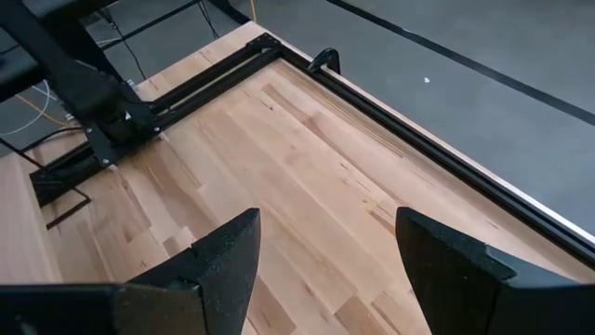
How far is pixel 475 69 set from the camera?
186.0 centimetres

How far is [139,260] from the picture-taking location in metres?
0.462

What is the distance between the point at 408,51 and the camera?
2.042m

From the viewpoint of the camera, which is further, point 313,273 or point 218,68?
point 218,68

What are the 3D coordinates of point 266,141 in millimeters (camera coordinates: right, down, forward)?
(-69, -50, 560)

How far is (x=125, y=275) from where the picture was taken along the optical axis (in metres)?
0.450

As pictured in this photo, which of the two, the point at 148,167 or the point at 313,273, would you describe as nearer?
the point at 313,273

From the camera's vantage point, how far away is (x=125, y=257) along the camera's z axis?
46.7cm

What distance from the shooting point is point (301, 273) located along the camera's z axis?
1.375ft

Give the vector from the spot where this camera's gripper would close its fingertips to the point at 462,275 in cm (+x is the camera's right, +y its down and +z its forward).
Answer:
(2.6, 0.6, -4.1)

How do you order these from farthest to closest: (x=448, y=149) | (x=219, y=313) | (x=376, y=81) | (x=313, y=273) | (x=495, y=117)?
(x=376, y=81)
(x=495, y=117)
(x=448, y=149)
(x=313, y=273)
(x=219, y=313)

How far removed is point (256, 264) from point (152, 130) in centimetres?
56.5

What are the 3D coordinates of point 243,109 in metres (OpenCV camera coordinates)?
(-0.124, -0.121, 0.618)

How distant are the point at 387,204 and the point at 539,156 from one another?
1434mm

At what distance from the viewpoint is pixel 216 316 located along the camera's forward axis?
6.6 cm

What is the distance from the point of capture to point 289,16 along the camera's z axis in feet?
8.211

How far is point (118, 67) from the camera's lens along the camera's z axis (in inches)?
91.02

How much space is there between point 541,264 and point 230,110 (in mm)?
570

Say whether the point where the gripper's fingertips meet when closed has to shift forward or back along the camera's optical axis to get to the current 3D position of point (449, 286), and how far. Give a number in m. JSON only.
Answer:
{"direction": "back", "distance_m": 0.036}

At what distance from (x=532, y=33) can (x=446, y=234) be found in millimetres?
2568

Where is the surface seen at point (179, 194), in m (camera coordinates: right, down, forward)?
(-0.214, 0.044, 0.521)

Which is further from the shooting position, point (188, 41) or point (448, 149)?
point (188, 41)

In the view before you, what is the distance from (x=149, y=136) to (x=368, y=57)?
1.797 m

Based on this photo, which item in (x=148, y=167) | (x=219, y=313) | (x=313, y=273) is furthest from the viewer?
(x=148, y=167)

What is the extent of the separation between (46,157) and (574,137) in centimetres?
207.9

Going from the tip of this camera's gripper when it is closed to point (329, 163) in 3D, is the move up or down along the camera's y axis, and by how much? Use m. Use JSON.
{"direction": "up", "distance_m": 0.028}

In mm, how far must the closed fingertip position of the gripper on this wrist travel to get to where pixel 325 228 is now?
350
